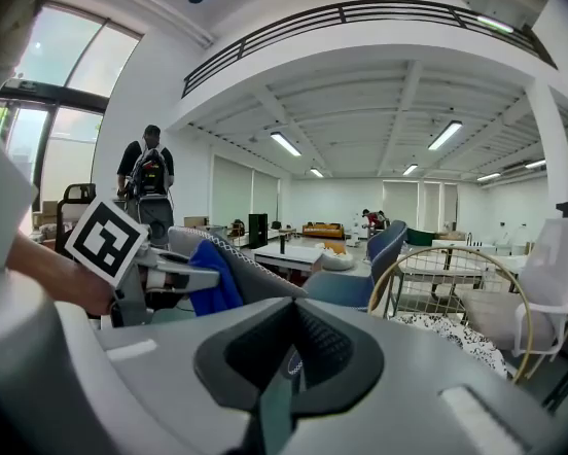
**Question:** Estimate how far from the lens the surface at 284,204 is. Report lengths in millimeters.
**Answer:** 6072 millimeters

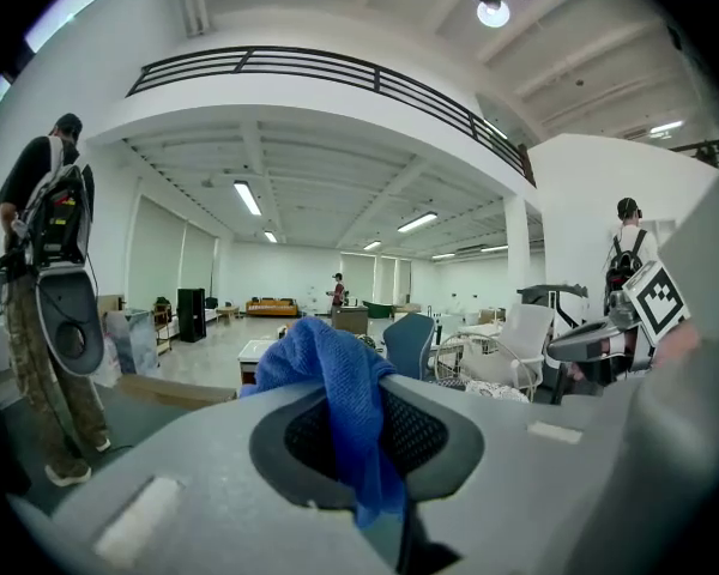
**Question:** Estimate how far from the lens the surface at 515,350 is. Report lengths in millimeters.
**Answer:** 1100 millimeters

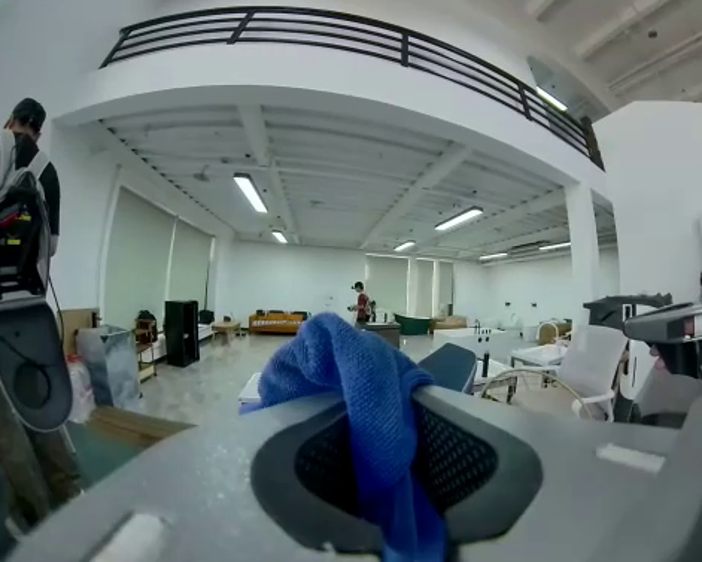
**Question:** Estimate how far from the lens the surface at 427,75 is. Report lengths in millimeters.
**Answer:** 1320 millimeters

